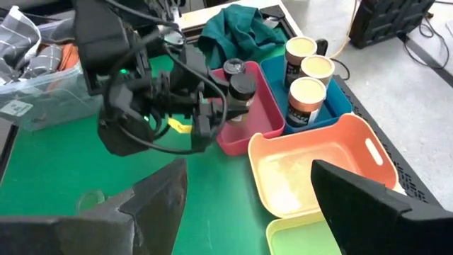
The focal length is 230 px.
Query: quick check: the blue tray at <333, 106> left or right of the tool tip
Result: Right
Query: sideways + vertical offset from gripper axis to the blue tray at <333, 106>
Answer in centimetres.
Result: 19.9 cm to the right and 6.6 cm down
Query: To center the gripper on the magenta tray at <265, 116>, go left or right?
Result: Right
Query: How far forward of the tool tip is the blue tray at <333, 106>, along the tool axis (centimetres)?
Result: About 36.0 cm
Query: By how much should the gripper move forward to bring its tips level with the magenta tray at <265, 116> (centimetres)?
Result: About 38.6 cm
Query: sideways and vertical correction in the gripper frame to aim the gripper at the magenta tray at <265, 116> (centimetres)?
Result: 6.8 cm to the right and 9.6 cm down
